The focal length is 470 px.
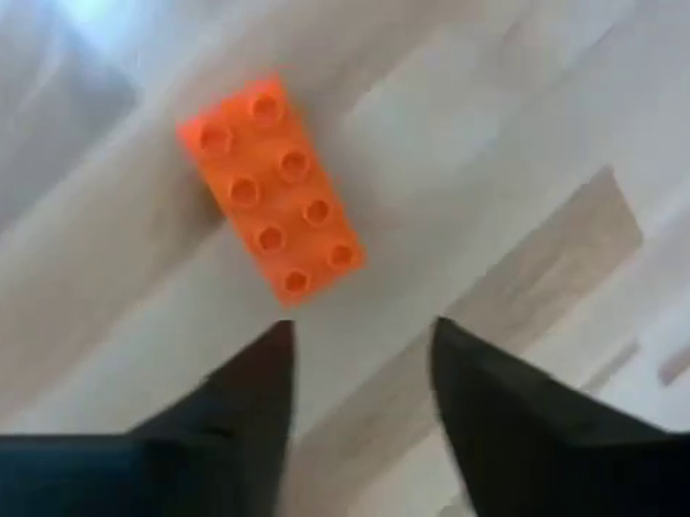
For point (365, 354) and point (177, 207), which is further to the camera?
point (365, 354)

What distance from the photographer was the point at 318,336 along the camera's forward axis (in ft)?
0.59

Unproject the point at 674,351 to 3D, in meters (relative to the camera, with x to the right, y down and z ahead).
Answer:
(0.169, 0.048, 0.246)

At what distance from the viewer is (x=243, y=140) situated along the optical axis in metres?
0.13

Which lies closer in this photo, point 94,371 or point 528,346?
point 94,371

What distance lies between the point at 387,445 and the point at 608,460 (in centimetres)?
17.1

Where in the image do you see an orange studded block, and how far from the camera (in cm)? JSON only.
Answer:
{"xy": [273, 187], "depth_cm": 13.3}

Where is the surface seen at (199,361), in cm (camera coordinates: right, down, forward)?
(-5.4, 3.8, 16.7)

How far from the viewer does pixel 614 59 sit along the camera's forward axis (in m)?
0.18

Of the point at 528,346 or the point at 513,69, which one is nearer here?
the point at 513,69

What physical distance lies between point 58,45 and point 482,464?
145mm

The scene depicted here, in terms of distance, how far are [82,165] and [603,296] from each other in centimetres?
21.7

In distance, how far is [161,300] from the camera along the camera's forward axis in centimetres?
15.6

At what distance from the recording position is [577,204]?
0.20 metres

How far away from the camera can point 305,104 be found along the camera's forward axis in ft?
0.49

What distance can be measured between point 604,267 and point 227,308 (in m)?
0.16

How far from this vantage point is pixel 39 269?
5.51 inches

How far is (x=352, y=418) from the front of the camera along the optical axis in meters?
0.20
